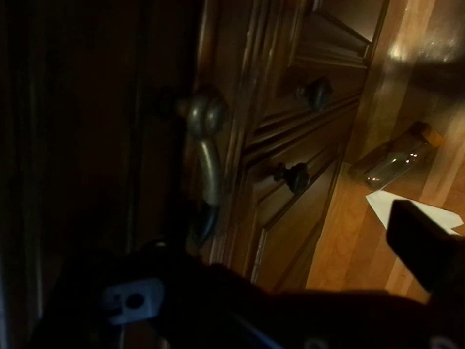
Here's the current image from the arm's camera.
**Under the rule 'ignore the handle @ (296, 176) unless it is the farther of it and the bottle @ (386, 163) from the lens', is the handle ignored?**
Yes

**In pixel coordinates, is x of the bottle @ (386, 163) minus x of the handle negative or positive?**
Positive

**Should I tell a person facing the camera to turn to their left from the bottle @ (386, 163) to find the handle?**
No

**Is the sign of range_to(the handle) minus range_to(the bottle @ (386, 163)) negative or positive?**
Negative

